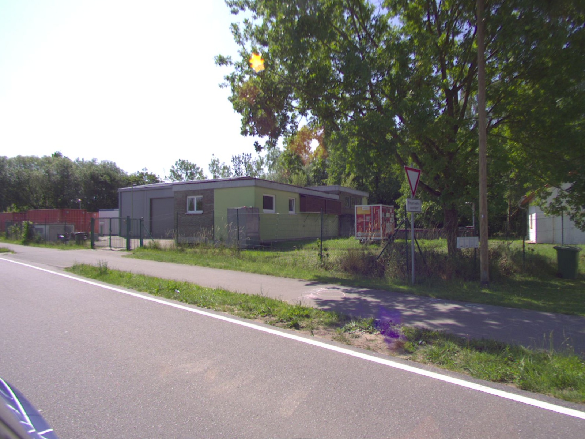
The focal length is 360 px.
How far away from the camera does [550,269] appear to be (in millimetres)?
12451

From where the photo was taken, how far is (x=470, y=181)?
33.4 feet

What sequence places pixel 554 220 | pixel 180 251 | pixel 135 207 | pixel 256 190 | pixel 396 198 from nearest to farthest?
pixel 180 251 → pixel 256 190 → pixel 554 220 → pixel 135 207 → pixel 396 198

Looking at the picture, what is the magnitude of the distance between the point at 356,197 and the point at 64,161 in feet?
230

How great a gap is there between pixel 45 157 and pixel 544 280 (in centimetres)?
9473

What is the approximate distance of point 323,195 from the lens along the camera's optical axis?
94.5 ft

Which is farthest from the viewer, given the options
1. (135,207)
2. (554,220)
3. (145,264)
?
(135,207)

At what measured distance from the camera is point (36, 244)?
94.7 ft

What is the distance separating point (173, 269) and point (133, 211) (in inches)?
967

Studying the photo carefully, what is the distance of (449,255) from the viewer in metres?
10.4

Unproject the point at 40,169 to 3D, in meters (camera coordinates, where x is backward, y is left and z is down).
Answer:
(-79.12, 53.22, -10.36)

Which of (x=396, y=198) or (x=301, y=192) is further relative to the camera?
(x=396, y=198)

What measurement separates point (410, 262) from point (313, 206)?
16.8m

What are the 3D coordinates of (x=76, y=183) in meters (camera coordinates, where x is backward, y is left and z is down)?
(-74.98, 43.39, -6.98)

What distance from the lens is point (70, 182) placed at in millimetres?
77894

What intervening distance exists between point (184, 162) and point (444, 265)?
76721 millimetres

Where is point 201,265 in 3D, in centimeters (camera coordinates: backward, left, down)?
(-1276, 315, 154)

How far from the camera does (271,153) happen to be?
72747mm

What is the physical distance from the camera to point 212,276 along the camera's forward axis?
34.0ft

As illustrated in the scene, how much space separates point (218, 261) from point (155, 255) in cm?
524

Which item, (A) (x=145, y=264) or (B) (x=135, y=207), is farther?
(B) (x=135, y=207)

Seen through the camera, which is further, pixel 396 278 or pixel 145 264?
pixel 145 264

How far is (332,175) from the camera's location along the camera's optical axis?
184 feet
